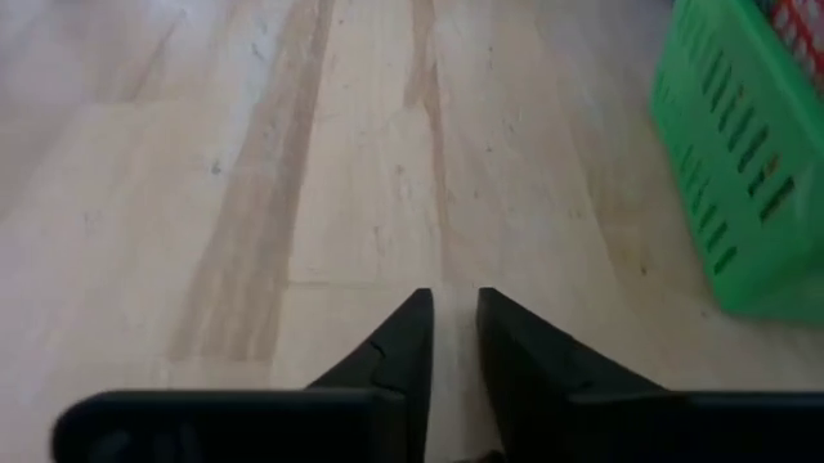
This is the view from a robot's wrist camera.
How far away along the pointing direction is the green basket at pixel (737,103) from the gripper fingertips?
2.5 cm
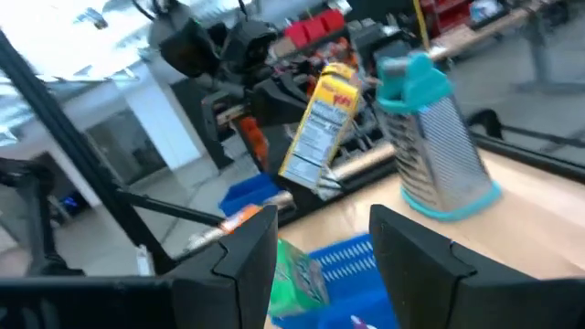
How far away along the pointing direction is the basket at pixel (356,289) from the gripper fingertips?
22.3 cm
